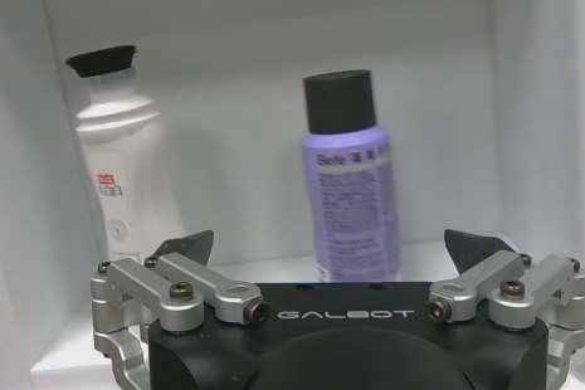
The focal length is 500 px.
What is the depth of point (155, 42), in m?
0.30
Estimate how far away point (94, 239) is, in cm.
30.0
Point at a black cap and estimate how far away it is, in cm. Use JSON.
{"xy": [339, 103], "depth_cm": 23.3}
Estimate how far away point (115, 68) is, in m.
0.23
